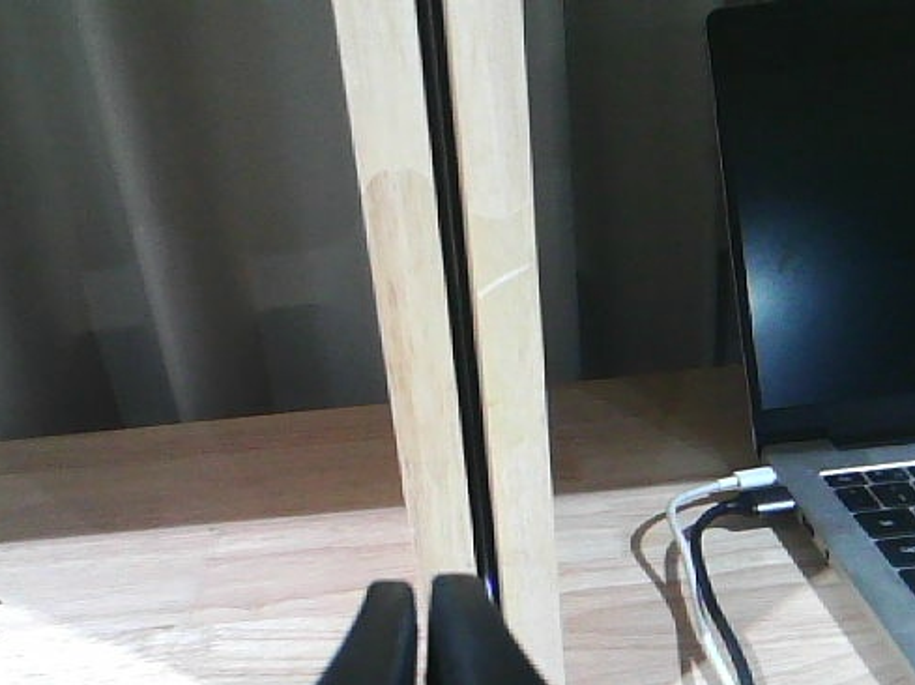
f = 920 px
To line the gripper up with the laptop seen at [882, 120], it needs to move 22 cm to the right.
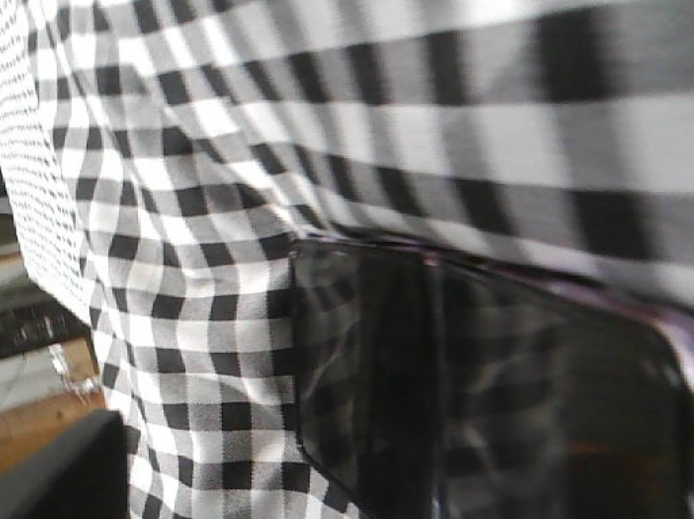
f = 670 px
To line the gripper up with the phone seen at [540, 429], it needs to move 3 cm to the right.
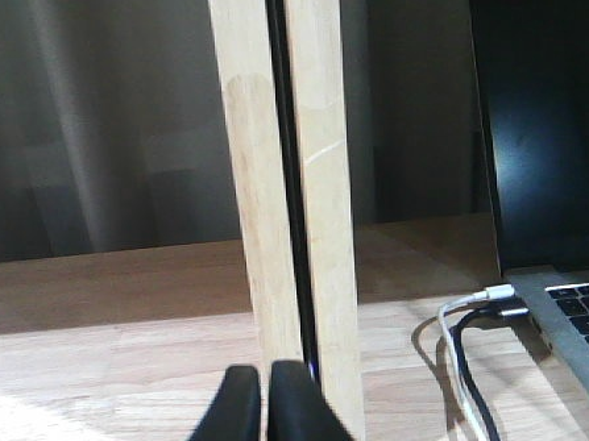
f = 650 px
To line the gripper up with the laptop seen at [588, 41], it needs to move 22 cm to the right.
